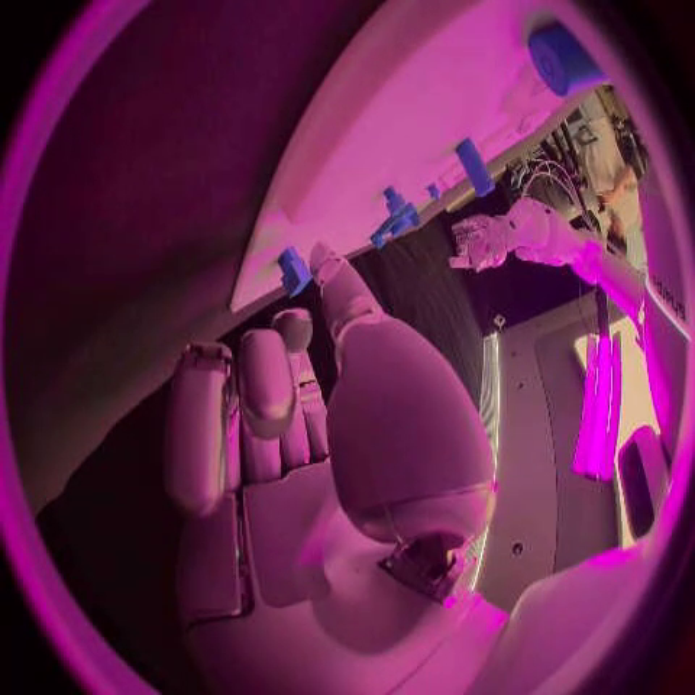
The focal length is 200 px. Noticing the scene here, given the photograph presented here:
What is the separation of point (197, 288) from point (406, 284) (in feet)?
4.11

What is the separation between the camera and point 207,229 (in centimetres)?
7.0

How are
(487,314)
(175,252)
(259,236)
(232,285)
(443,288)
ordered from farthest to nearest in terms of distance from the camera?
(487,314), (443,288), (232,285), (259,236), (175,252)

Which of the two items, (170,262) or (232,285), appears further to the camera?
(232,285)

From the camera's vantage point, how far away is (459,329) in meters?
1.70

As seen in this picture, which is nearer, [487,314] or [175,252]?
[175,252]

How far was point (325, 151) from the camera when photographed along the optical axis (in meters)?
0.06

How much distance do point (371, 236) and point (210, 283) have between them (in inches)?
9.61

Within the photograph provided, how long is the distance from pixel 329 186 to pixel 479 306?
3.14 m

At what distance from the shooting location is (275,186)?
0.07 meters

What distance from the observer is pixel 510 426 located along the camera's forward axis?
54.49 inches

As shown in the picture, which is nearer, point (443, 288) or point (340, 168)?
point (340, 168)

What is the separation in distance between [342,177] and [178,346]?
0.544ft

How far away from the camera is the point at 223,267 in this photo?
0.10m

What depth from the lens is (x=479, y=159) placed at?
95mm

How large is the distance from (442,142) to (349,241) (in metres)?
0.17

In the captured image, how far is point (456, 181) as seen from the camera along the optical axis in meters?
0.27

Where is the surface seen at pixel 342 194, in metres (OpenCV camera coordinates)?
(0.000, -0.059, 0.085)

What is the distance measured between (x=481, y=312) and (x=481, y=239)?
2.80 meters

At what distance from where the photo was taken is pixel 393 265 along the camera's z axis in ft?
3.80

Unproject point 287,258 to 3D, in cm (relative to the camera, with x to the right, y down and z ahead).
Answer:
(-4.1, -5.3, 13.9)

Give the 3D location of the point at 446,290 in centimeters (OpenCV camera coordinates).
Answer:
(101.4, -43.4, 170.2)

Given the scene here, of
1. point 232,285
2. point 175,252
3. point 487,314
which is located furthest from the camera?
point 487,314
